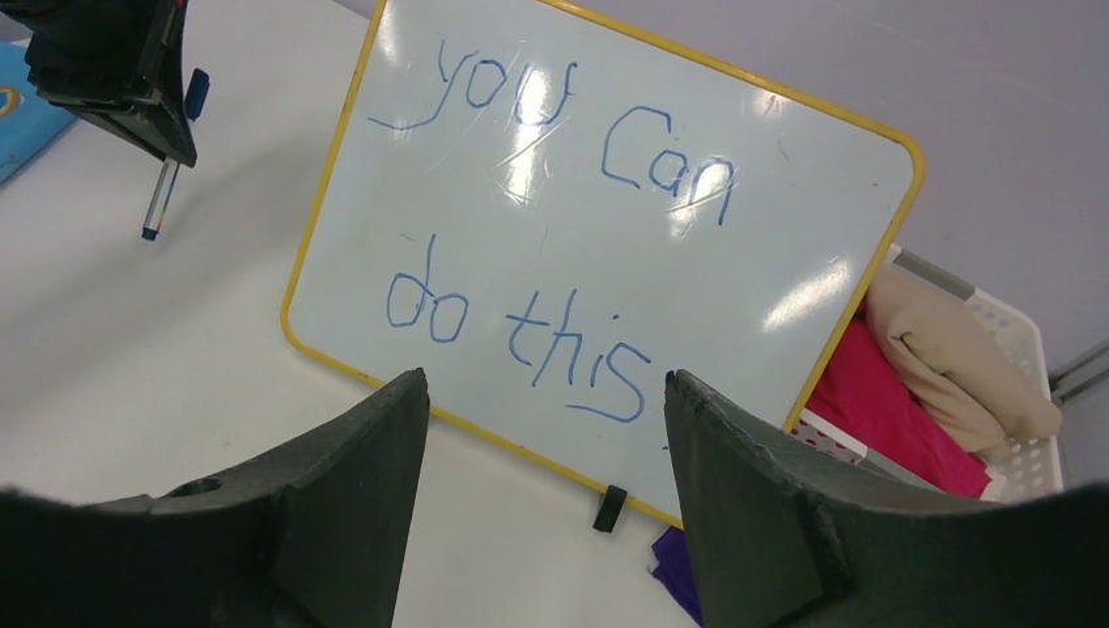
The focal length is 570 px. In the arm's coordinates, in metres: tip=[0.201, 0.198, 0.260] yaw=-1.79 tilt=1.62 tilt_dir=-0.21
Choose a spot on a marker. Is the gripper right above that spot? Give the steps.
Marker: pixel (198, 84)
Spot straight below the gripper: (449, 622)
Offset right in the image: about -0.251 m
Offset up in the image: about 0.344 m
Image right, in the arm's axes = (cos(yaw), sin(yaw)) = (cos(-1.79), sin(-1.79)) = (-0.217, -0.976)
Image up, in the arm's axes = (-sin(yaw), cos(yaw)) = (0.976, -0.217)
Move = offset right * image right + offset up * image up = -0.251 * (-0.217, -0.976) + 0.344 * (0.976, -0.217) = (0.390, 0.170) m
Goal = tip + move = (0.201, 0.198) + (0.390, 0.170) = (0.591, 0.368) m
Length of the move = sqrt(0.390^2 + 0.170^2) = 0.425 m
Lined up (within 0.02 m)? 0.425 >= 0.02, so no
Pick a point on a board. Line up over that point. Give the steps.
Board: pixel (606, 215)
Spot straight below the gripper: (449, 622)
Offset right in the image: about 0.058 m
Offset up in the image: about 0.196 m
Image right, in the arm's axes = (cos(yaw), sin(yaw)) = (cos(-1.79), sin(-1.79)) = (-0.217, -0.976)
Image up, in the arm's axes = (-sin(yaw), cos(yaw)) = (0.976, -0.217)
Move = offset right * image right + offset up * image up = 0.058 * (-0.217, -0.976) + 0.196 * (0.976, -0.217) = (0.179, -0.099) m
Goal = tip + move = (0.201, 0.198) + (0.179, -0.099) = (0.380, 0.099) m
Length of the move = sqrt(0.179^2 + (-0.099)^2) = 0.205 m
Already lined up (within 0.02 m)? 0.205 >= 0.02, so no
